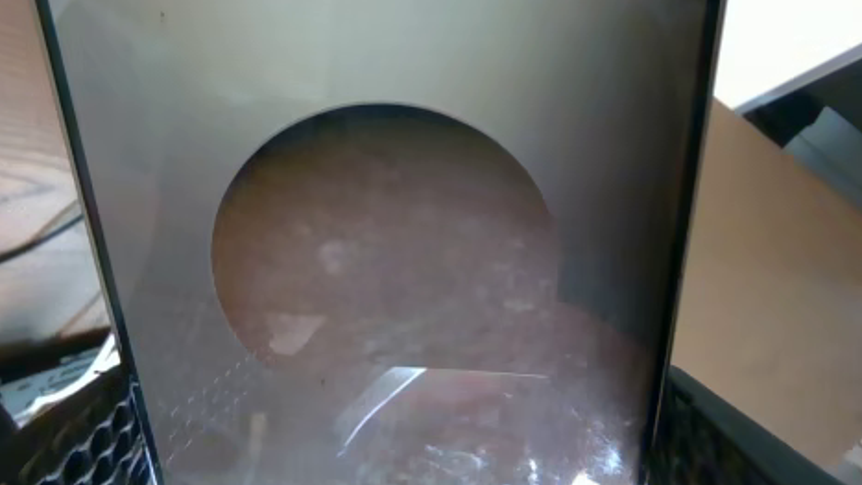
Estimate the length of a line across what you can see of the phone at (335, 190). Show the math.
Physical size ~ 8.0 cm
Edges: (80, 190), (693, 190)
Apparent size = 693 - 80 = 613 px
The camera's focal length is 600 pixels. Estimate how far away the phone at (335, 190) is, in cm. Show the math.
Depth = focal length * physical size / apparent size = 600 * 8.0 / 613 = 7.8 cm
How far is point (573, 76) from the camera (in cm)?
7.3
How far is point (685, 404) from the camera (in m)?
0.086
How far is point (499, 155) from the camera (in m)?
0.077
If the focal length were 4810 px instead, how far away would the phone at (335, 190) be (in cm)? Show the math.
Depth = focal length * physical size / apparent size = 4810 * 8.0 / 613 = 62.8 cm
